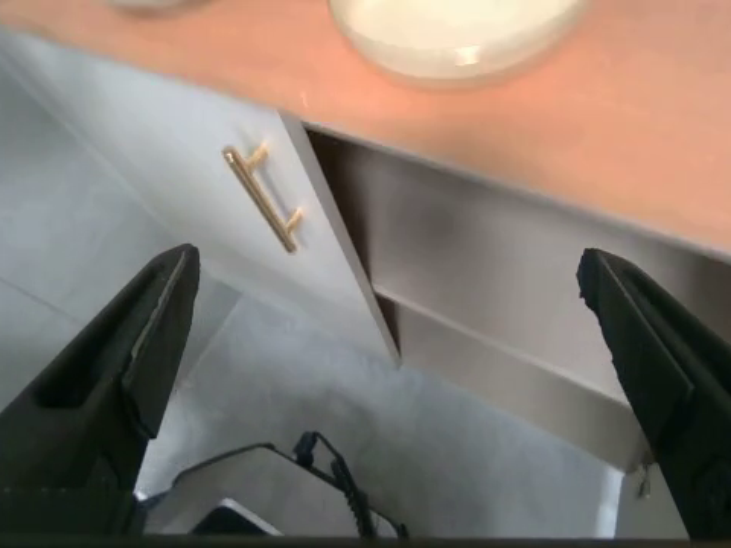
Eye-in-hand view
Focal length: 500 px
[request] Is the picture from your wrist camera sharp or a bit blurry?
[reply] It is a bit blurry, with soft edges across much of the scene.
[request] Between the spot at <175, 451> and the spot at <262, 198>, which is nearer the lens?
[reply] spot at <262, 198>
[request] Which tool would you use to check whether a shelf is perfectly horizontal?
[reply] A spirit level
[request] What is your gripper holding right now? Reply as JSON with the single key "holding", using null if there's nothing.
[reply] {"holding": null}
[request] Answer this for the image: the spot at <116, 25> closer to the camera than the spot at <40, 160>?
[reply] Yes
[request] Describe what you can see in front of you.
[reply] I'm looking down at a pale cabinet with an orange-brown countertop, and a light-coloured round dish sits on top. One cabinet door with a metal bar pull is open, showing the inside of the cabinet. Below is a grey floor, with a piece of equipment with a black cable at the bottom of the view and my dark gripper fingers on either side.
[request] I'd like to know the distance between the spot at <262, 198> and the spot at <206, 425>. Use millimetres. Roughly is fine. Just the number.
[reply] 732
[request] What's the distance from my viewpoint to the spot at <43, 315> (millimetres)? Roughly is fine. Just the number.
[reply] 734
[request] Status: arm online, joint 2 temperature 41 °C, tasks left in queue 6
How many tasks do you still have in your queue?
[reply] There are 6 tasks left in my queue.
